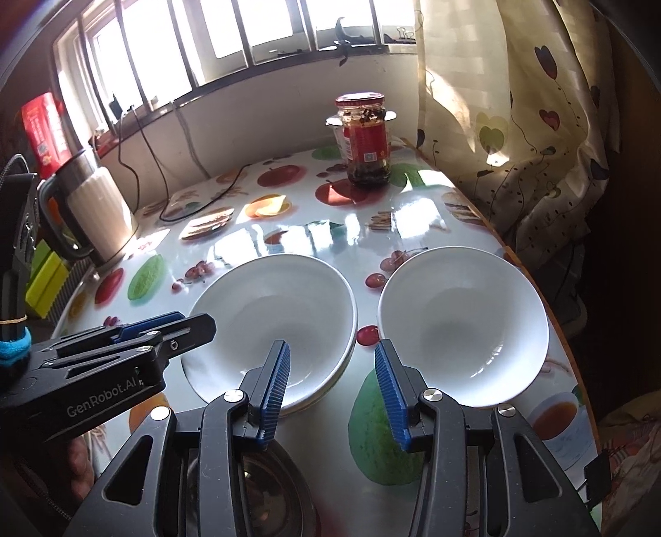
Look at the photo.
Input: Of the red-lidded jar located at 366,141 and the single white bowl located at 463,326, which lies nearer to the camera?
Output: The single white bowl.
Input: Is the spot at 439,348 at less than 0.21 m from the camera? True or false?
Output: True.
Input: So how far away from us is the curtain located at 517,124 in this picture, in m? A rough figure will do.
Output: About 0.30 m.
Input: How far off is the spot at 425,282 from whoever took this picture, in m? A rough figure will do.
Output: About 0.16 m.
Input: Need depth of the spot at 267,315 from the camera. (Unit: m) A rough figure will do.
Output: About 0.17 m.
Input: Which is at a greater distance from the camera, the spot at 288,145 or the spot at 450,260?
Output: The spot at 288,145.
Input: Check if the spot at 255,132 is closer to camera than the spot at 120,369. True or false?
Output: False.
